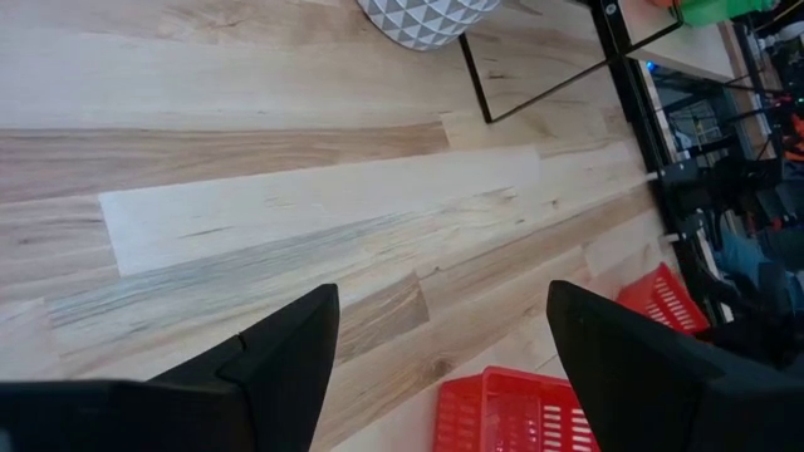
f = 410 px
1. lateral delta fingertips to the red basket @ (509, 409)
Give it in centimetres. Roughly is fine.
Roughly 8 cm right for the red basket @ (509, 409).
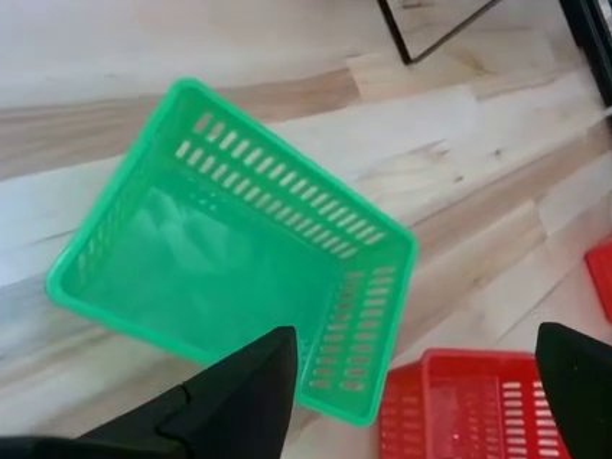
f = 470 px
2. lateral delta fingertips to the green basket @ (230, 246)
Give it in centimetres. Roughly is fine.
Roughly 9 cm left for the green basket @ (230, 246).
